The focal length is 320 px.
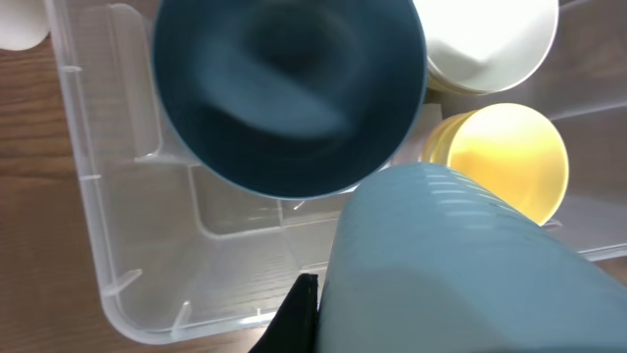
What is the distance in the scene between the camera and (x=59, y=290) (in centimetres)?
27.5

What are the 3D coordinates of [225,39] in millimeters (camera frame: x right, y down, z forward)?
(-65, -98, 227)

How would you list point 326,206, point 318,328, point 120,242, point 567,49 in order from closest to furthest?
1. point 318,328
2. point 120,242
3. point 326,206
4. point 567,49

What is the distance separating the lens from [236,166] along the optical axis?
8.52 inches

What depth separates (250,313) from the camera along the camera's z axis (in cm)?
17.1

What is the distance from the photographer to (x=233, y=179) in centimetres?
19.5

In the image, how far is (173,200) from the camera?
0.886 feet

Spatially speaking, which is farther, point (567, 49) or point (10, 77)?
point (567, 49)

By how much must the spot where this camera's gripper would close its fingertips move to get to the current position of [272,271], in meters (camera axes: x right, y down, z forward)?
(-0.039, 0.055, 0.204)

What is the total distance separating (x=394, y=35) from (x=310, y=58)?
69 millimetres

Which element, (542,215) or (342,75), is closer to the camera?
(542,215)

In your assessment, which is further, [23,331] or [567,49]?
[567,49]

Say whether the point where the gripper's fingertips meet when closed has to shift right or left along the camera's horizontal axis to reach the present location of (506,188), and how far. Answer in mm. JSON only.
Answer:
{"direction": "right", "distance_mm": 132}

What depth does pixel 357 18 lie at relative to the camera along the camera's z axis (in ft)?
0.76

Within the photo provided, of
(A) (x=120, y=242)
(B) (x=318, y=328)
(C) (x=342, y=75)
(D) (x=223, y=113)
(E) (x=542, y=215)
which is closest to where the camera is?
(B) (x=318, y=328)

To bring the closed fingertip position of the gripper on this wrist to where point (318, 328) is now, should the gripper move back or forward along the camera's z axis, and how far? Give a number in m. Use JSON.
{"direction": "back", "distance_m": 0.031}

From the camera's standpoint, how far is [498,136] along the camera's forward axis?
20.7 cm

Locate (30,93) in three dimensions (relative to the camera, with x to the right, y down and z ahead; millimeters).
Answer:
(-235, -68, 259)

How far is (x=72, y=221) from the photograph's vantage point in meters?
0.27

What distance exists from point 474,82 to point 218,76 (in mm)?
210

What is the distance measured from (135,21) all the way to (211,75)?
0.183ft

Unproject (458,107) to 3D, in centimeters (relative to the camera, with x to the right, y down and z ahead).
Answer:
(13.8, -6.7, 30.6)

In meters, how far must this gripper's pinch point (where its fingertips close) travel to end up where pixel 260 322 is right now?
0.09

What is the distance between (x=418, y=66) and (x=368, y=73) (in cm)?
4.9

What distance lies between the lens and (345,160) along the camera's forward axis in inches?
9.33

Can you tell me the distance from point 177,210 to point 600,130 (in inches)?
17.09

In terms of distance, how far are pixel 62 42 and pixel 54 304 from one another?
0.24 m
